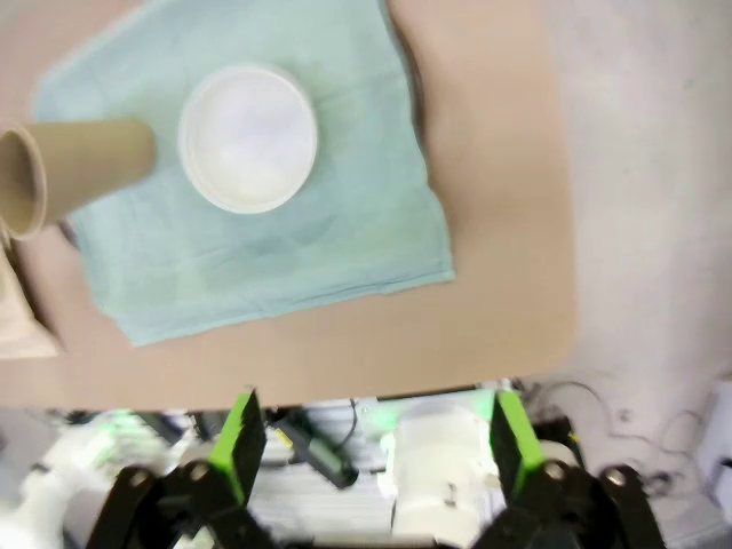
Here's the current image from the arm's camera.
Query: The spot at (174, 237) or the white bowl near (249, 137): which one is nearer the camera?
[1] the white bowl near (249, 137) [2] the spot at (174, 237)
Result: 1
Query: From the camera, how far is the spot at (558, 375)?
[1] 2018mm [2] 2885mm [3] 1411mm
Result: 3
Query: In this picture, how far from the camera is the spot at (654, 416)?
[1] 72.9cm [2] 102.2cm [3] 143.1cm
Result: 3
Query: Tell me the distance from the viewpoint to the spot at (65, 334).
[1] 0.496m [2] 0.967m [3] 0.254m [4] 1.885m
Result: 1
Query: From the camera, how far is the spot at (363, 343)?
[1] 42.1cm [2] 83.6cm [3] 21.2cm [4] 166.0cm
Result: 1
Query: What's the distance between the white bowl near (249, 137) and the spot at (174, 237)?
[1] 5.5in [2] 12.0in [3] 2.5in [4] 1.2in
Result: 1
